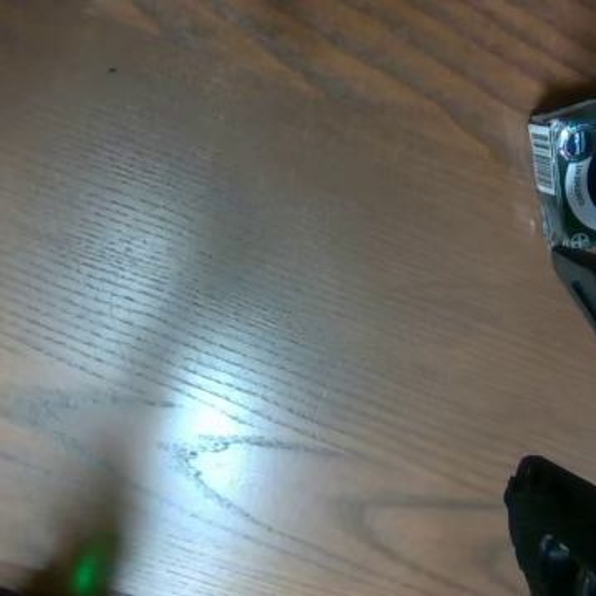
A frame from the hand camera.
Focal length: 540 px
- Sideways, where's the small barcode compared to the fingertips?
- 13.1 centimetres to the right
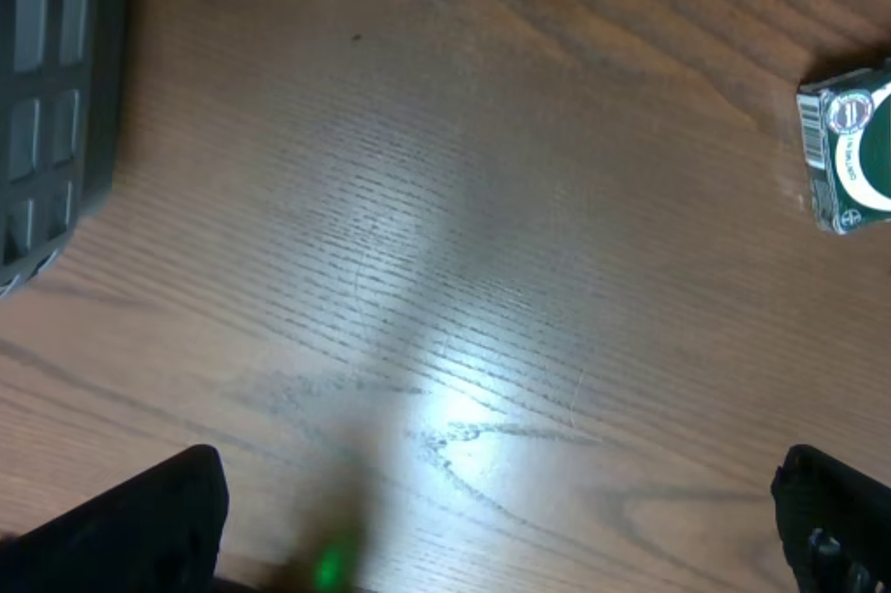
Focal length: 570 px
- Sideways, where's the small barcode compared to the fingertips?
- 13.1 centimetres to the right
